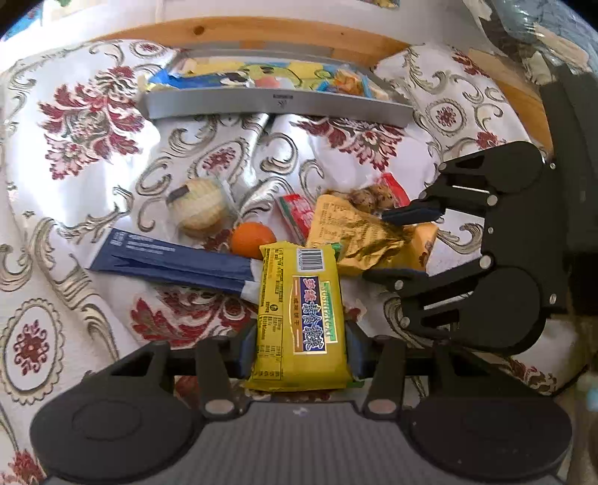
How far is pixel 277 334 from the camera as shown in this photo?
0.138 meters

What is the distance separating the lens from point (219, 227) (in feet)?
0.744

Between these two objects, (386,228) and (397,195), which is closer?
(386,228)

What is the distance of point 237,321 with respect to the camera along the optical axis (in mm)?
184

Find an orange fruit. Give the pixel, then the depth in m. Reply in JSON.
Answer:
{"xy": [252, 239], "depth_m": 0.209}

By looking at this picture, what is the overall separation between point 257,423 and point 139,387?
3.5cm

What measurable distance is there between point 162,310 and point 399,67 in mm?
530

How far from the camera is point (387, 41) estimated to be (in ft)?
1.448

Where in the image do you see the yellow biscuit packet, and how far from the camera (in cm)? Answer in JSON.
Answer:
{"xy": [299, 317], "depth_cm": 14.6}

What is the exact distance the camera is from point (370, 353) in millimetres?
100

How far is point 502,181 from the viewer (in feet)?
0.417

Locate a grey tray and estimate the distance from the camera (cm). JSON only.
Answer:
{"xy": [277, 106], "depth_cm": 29.3}

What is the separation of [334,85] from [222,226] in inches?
11.17

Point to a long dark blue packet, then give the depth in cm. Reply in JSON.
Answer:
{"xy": [168, 260], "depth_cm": 19.0}

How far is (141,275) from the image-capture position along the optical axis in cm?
18.0

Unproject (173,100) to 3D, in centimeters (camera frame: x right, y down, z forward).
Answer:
(-14.8, -18.4, 25.7)

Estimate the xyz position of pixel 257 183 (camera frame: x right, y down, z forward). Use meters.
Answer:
(-0.041, -0.069, 0.245)

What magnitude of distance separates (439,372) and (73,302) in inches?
7.66

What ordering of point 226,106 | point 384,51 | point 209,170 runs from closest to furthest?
point 209,170, point 226,106, point 384,51

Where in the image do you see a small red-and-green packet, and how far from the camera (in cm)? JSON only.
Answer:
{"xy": [297, 214], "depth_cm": 25.6}

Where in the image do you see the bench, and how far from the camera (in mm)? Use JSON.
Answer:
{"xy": [74, 149], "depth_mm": 204}

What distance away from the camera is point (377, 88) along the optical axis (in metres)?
0.324

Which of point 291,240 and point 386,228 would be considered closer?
point 386,228
